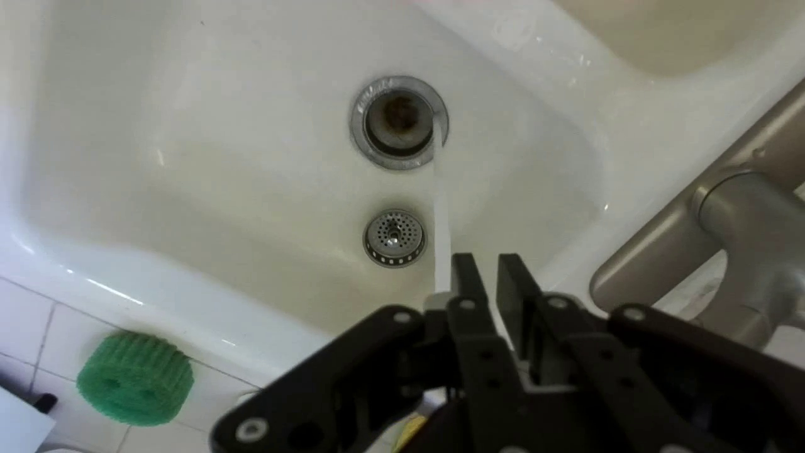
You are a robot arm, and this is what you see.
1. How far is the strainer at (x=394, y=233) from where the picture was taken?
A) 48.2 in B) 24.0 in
B)
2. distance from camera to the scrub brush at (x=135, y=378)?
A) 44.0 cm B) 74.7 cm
A)
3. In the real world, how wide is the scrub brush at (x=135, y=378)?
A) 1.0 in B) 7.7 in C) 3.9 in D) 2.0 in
C)
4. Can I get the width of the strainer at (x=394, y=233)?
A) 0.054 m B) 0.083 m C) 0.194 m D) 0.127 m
B)
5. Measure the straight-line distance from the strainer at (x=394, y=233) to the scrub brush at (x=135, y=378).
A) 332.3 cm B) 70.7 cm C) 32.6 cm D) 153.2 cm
C)
